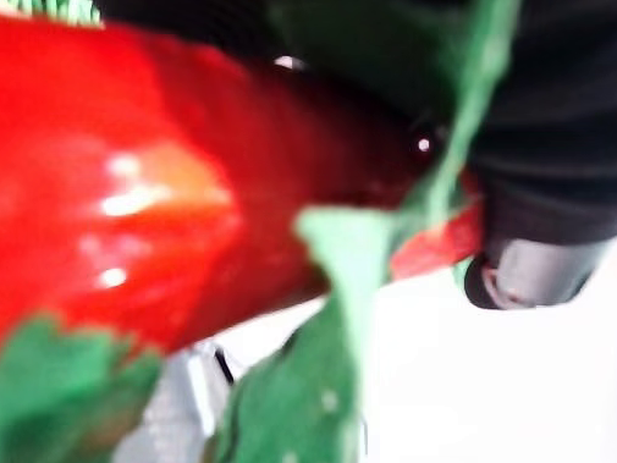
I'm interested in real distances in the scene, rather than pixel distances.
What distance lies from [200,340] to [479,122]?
57 mm

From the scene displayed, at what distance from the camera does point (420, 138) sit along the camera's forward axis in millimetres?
76

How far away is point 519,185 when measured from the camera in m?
0.075

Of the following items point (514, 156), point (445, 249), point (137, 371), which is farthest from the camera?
point (445, 249)

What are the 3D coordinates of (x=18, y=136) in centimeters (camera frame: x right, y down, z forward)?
(-3.0, -1.0, 3.9)

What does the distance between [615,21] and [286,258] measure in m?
0.048

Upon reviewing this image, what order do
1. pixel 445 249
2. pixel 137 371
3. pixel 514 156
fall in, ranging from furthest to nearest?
1. pixel 445 249
2. pixel 514 156
3. pixel 137 371

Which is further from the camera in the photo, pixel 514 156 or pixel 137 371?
pixel 514 156

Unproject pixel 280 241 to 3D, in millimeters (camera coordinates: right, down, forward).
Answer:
(-4, 1, 52)

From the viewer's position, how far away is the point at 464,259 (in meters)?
0.116

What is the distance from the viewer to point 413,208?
0.069 m

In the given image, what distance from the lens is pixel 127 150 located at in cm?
4.5

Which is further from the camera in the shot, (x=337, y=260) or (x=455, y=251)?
(x=455, y=251)

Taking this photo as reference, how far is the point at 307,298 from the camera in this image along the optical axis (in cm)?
6.2

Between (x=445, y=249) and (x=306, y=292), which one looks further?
(x=445, y=249)

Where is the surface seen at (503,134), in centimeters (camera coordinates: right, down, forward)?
(3.2, -1.6, 6.4)

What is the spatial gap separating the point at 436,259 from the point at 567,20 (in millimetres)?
54

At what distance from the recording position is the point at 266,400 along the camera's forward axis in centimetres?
5.3

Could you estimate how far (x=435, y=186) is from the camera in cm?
7.1

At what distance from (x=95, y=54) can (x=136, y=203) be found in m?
0.020

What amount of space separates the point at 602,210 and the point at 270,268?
63 millimetres

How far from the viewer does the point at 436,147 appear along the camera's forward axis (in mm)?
77

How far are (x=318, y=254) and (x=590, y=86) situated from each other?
0.042 meters
